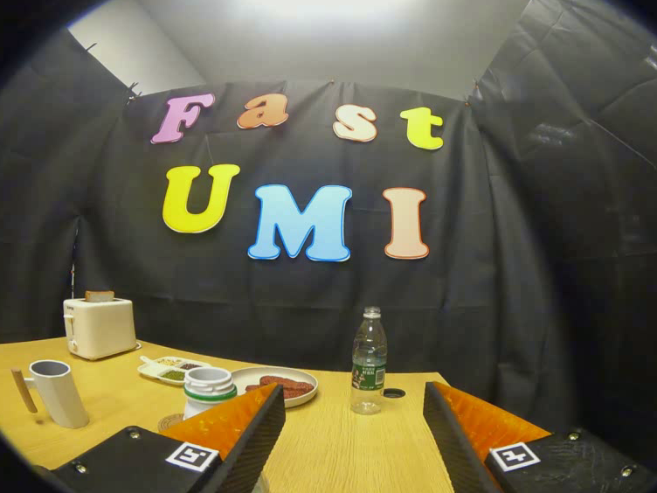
Input: How far is the small dark disc at 393,394 from me, looking through this camera?
A: 0.515 meters
B: 0.348 meters
Output: A
Input: From this vantage point, how far off is the white plastic jar at 208,389?
A: 0.147 meters
B: 0.307 meters
Output: A
Input: Which is closest to the camera between the spot at pixel 307,136 and the spot at pixel 593,237?
A: the spot at pixel 307,136
B: the spot at pixel 593,237
Output: B
Input: How much deeper does the spot at pixel 293,148 sit in the image than the spot at pixel 498,297?
A: 0.262 meters
B: 0.127 meters
C: 0.062 meters
Output: A
Input: Could you check which is nearer to the camera, the spot at pixel 218,227 or the spot at pixel 461,383?
A: the spot at pixel 461,383
B: the spot at pixel 218,227
Output: A
